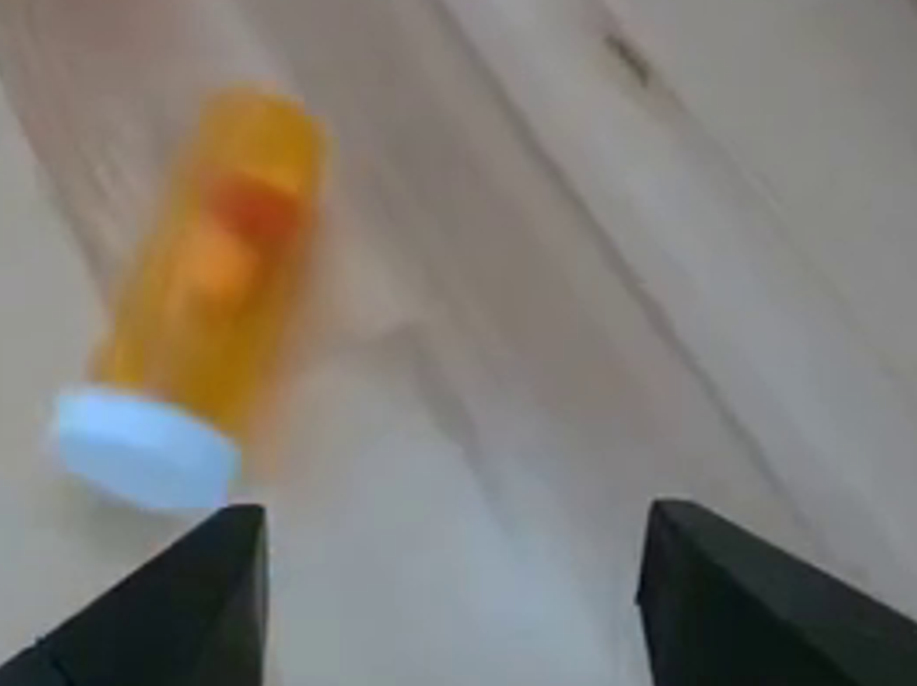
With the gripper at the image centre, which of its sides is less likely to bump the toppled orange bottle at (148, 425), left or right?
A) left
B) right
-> B
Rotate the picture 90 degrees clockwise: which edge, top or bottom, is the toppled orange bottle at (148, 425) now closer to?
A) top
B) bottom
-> A
